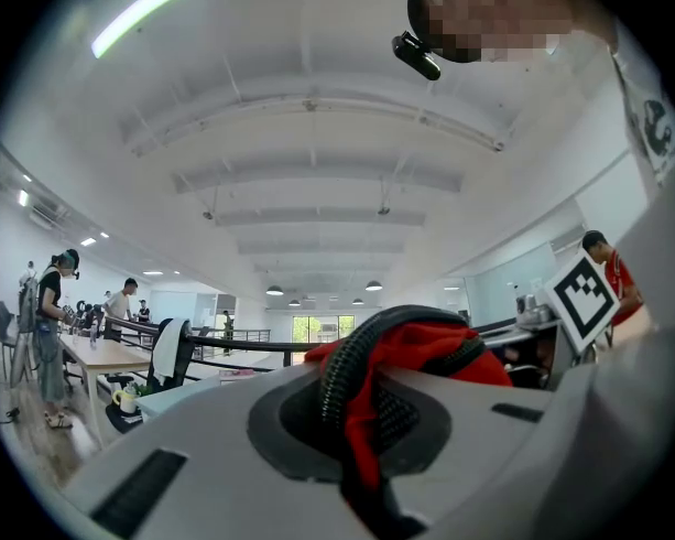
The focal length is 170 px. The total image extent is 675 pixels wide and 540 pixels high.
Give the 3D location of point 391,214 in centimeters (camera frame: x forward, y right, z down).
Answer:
(398.7, 136.5, -141.9)

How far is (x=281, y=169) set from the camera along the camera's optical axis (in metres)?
2.55

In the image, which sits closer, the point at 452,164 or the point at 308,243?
the point at 452,164

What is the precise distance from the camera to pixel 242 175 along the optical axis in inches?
98.88

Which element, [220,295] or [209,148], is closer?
[209,148]

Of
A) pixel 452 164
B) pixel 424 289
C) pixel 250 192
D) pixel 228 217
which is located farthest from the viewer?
pixel 424 289

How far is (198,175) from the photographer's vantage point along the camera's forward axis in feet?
7.80

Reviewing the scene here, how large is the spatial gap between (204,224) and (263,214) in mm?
1551

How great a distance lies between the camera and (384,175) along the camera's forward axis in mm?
2654

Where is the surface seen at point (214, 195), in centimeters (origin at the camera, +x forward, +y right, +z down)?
(291.9, -263.5, -159.7)

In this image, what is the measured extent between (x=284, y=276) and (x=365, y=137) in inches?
243.67

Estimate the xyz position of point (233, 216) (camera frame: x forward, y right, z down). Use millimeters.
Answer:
(3808, -2678, -1389)

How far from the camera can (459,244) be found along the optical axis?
2974 mm

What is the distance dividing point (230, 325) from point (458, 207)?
778.0cm

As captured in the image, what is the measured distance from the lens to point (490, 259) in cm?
312.8

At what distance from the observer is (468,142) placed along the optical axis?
1.64 metres

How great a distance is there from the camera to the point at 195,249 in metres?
3.31

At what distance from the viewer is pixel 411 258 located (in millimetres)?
5017

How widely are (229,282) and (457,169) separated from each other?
660.8 centimetres

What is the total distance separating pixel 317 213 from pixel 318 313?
523.1 centimetres

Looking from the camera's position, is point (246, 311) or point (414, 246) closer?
point (414, 246)

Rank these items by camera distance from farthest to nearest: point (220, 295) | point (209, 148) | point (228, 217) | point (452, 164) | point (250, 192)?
point (220, 295) > point (228, 217) > point (250, 192) > point (452, 164) > point (209, 148)

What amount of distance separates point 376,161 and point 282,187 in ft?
6.16
